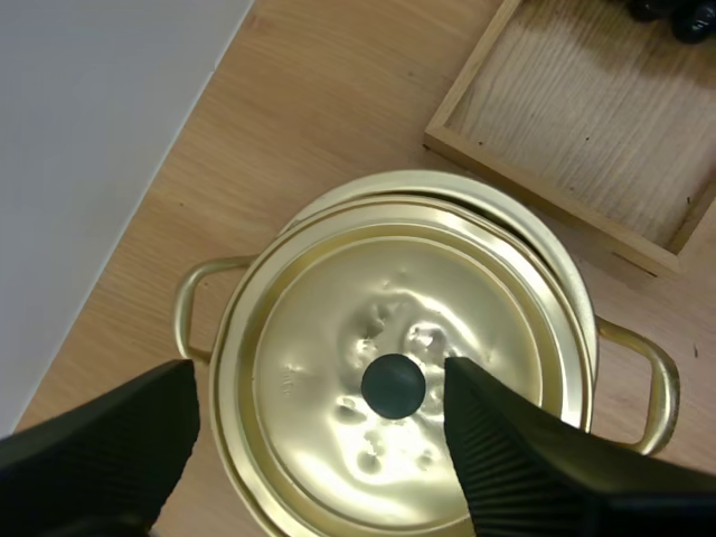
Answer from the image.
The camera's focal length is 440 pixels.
Question: How far is the point at x=573, y=452 from me, looking through this camera?
a: 22.9 centimeters
b: 12.0 centimeters
c: 43.7 centimeters
d: 6.3 centimeters
Answer: d

Question: Hey, which is nearer the camera, the point at x=533, y=25 or the point at x=116, y=446?
a: the point at x=533, y=25
b: the point at x=116, y=446
Answer: b

Question: For this photo, is the point at x=160, y=39 or the point at x=578, y=380 closer to the camera?
a: the point at x=578, y=380
b: the point at x=160, y=39
Answer: a

Question: how far apart the point at x=573, y=452 and the point at x=578, y=380
a: 14.3 centimeters
b: 8.4 centimeters
Answer: a

Question: How far from the camera would you say the point at x=10, y=304 is?
a: 23.9 centimeters
b: 34.9 centimeters
c: 16.4 centimeters
Answer: a

Question: distance camera the point at x=542, y=168
a: 183.8 centimeters
b: 49.2 centimeters
c: 95.1 centimeters
d: 25.4 centimeters
Answer: d

Question: In three-dimensional space, how far apart are the point at x=10, y=304 and the point at x=116, y=446?
a: 11.1 centimeters
b: 21.8 centimeters
Answer: b

